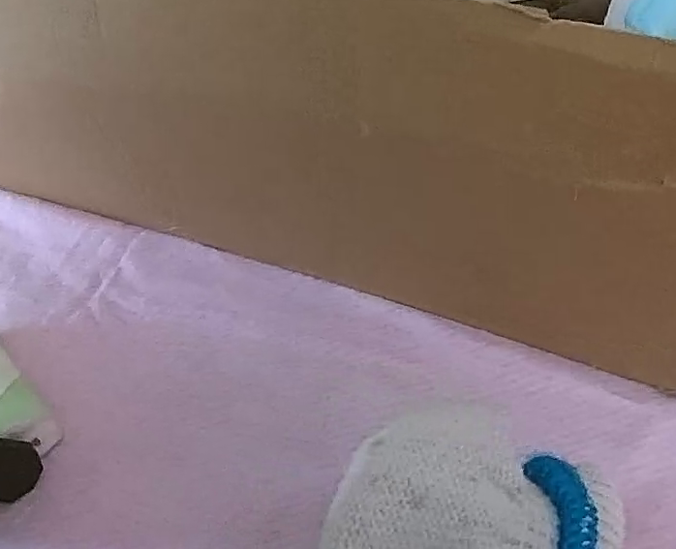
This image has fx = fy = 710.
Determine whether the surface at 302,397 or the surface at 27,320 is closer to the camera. The surface at 302,397.
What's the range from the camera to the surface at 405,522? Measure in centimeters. 10.8 centimeters.
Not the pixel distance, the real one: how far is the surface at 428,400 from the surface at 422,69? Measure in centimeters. 8.8 centimeters.
